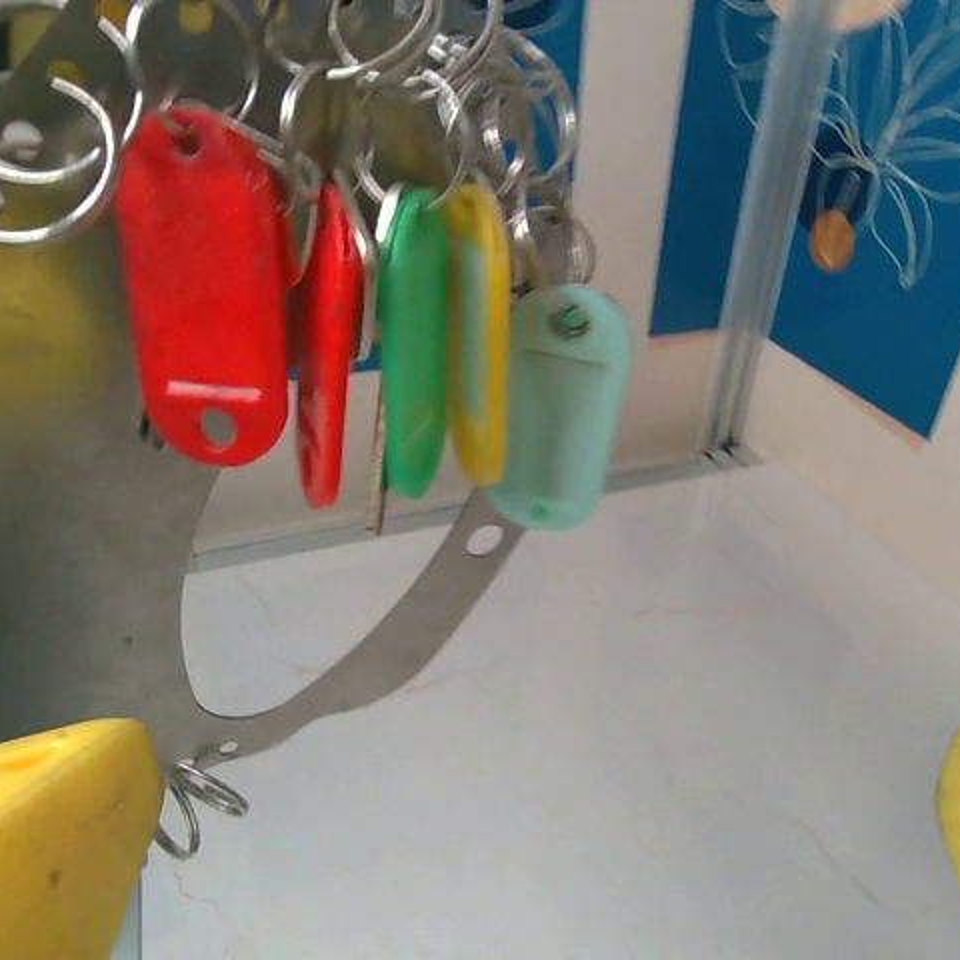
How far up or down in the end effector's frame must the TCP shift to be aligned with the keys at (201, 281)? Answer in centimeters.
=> up by 5.0 centimeters
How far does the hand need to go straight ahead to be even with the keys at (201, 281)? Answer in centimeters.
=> ~3.1 centimeters
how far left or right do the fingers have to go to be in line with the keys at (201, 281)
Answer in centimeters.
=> left by 4.5 centimeters
